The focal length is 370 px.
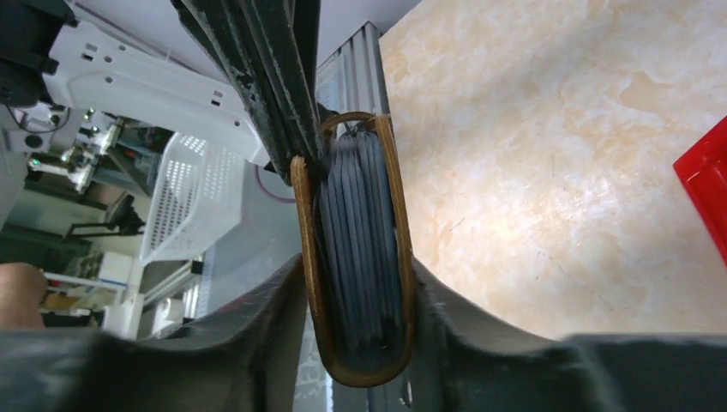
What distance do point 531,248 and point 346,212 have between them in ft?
0.852

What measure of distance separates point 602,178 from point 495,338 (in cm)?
28.4

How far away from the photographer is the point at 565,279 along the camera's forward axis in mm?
289

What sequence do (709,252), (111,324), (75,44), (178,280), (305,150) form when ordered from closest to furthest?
(305,150), (709,252), (75,44), (178,280), (111,324)

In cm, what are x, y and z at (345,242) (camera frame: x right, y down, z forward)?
(-0.5, 1.0, 10.5)

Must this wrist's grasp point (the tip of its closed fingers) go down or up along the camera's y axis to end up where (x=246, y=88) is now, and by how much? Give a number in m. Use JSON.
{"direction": "up", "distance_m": 0.050}

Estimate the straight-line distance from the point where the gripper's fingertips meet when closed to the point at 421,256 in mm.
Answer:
258

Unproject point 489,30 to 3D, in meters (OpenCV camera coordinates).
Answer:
(0.146, -0.208, 0.430)

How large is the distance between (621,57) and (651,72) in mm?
31

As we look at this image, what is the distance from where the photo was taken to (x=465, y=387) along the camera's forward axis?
53 mm

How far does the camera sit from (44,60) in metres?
0.293

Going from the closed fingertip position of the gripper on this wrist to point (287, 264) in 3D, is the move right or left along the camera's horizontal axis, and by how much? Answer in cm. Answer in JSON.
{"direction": "left", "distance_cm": 2.2}

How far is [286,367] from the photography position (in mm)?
95

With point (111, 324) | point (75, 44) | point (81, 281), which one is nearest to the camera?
point (75, 44)

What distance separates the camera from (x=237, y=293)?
64.2 cm

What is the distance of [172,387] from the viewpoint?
4.4 cm

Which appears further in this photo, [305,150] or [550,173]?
[550,173]

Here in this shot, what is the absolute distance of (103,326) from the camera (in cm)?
85.0

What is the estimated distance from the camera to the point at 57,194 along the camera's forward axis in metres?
3.825

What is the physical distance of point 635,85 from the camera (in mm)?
298

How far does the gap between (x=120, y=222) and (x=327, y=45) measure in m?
2.671

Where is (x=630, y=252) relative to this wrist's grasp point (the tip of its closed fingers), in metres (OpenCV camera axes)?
(0.196, 0.011, 0.116)

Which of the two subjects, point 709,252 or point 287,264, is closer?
point 287,264

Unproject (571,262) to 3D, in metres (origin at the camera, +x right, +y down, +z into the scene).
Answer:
(0.163, 0.042, 0.290)

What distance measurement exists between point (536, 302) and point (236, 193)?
590 millimetres

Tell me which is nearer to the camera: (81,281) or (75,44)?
(75,44)

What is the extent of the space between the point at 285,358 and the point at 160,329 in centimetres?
87.8
